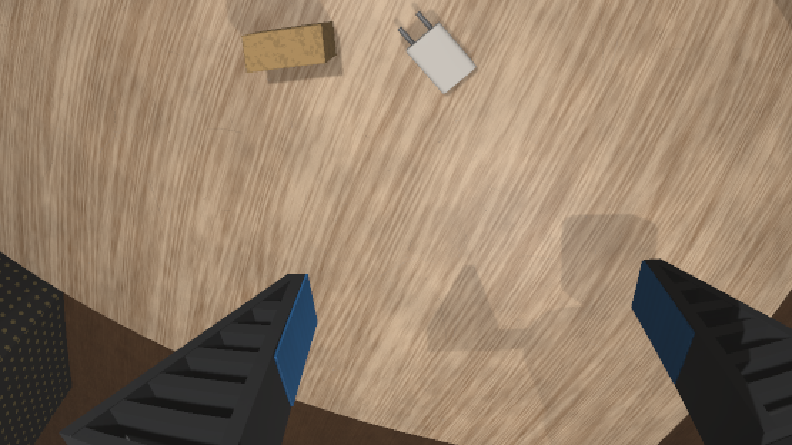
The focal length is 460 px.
Taken left-right from the claw, the plug is located 4 millimetres to the left.
The Euclidean distance from the gripper fingertips to the box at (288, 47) is 264 millimetres.
To be in line with point (507, 143), the fingertips should slide 56 millimetres to the right.
Measured left/right from the fingertips, point (587, 144) sits 131 millimetres to the right.
Compared with the fingertips, point (211, 184) sits off to the side by 218 millimetres to the left.
The plug sits 354 millimetres from the camera.
